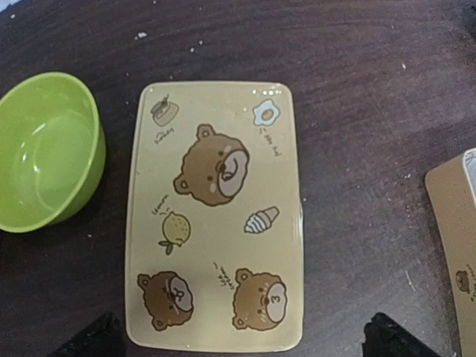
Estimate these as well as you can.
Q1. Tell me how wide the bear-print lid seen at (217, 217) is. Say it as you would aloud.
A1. Twelve centimetres

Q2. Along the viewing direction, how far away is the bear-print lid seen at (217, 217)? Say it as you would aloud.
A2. Nineteen centimetres

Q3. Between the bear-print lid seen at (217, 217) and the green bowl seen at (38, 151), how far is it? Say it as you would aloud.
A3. Sixteen centimetres

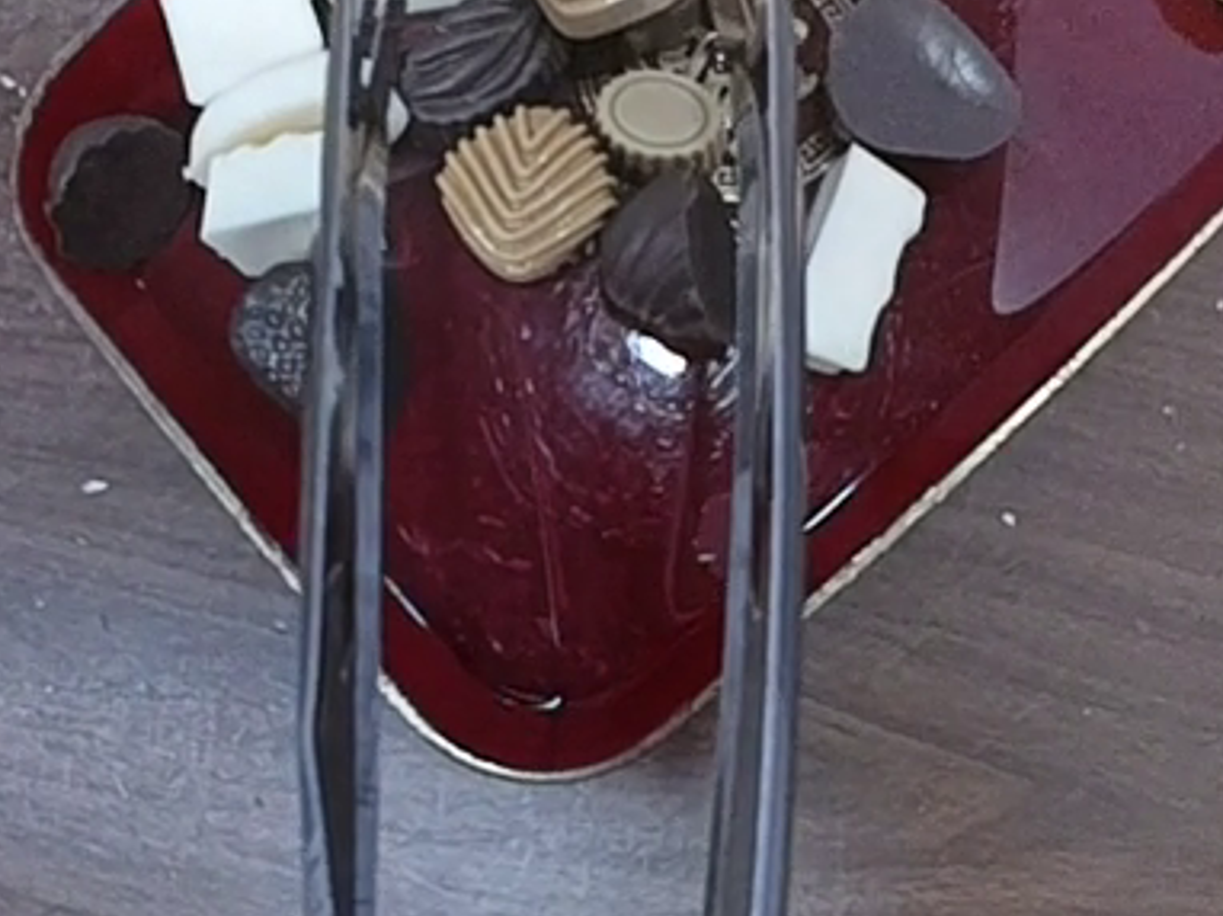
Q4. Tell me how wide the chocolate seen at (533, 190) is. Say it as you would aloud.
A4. Three centimetres

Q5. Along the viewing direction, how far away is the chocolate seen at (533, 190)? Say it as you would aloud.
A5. Seventeen centimetres

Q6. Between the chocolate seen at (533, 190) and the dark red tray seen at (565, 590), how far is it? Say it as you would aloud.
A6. Seven centimetres

